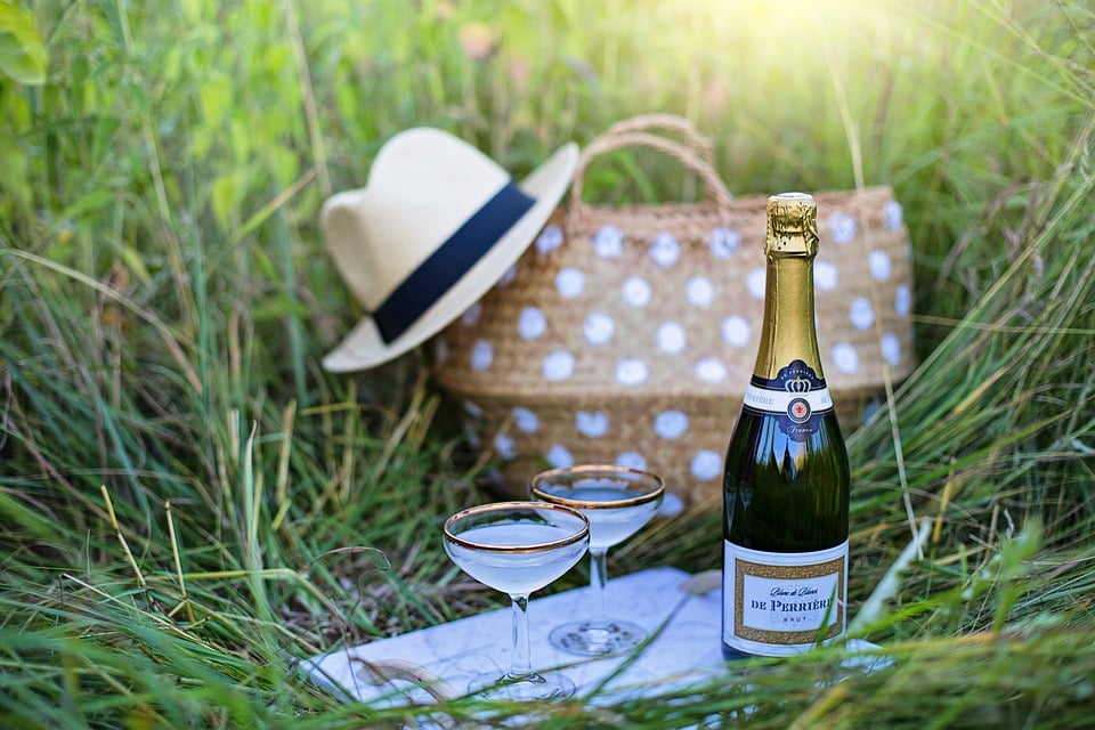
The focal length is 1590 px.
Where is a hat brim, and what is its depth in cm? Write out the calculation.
Position in the image: (471, 282)
Endpoints: (330, 371), (576, 168)
Size in pixels = √((576 - 330)² + (371 - 168)²) = 319 px
True size ≈ 27.5 cm
Depth = focal length · true size / size in pixels = 1590 · 27.5 / 319 = 137.1 cm
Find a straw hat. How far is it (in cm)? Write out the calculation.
Position in the image: (431, 237)
Endpoints: (324, 358), (573, 144)
Size in pixels = √((573 - 324)² + (358 - 144)²) = 328 px
True size ≈ 28.6 cm
Depth = focal length · true size / size in pixels = 1590 · 28.6 / 328 = 138.6 cm
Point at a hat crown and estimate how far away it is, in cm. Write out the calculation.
Position in the image: (405, 210)
Endpoints: (341, 272), (471, 146)
Size in pixels = √((471 - 341)² + (272 - 146)²) = 181 px
True size ≈ 15.8 cm
Depth = focal length · true size / size in pixels = 1590 · 15.8 / 181 = 138.8 cm
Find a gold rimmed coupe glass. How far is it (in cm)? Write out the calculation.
Position in the image: (517, 573)
Endpoints: (514, 502), (524, 698)
Size in pixels = √((524 - 514)² + (698 - 502)²) = 196 px
True size ≈ 13.5 cm
Depth = focal length · true size / size in pixels = 1590 · 13.5 / 196 = 109.5 cm
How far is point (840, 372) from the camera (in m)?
1.35
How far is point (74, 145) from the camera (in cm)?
134.2
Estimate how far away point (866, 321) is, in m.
1.37
